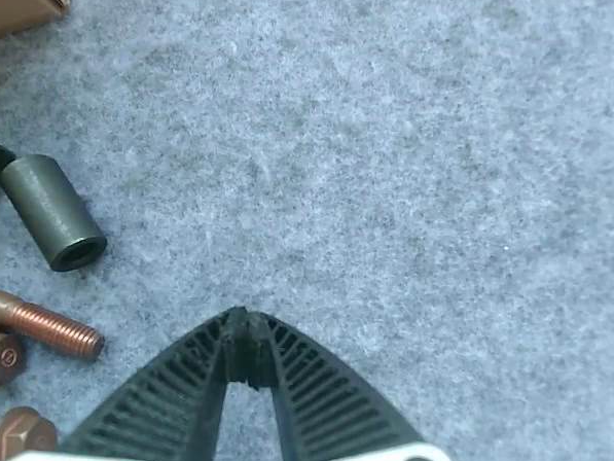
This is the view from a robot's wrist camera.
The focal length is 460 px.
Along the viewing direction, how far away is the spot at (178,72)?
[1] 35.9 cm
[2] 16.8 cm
2

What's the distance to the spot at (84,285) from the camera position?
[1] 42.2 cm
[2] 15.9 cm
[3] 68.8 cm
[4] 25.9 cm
2

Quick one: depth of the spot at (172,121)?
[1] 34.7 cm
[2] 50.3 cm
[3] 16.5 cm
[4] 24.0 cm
3

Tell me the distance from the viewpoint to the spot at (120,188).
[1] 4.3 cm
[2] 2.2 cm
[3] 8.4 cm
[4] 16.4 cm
4

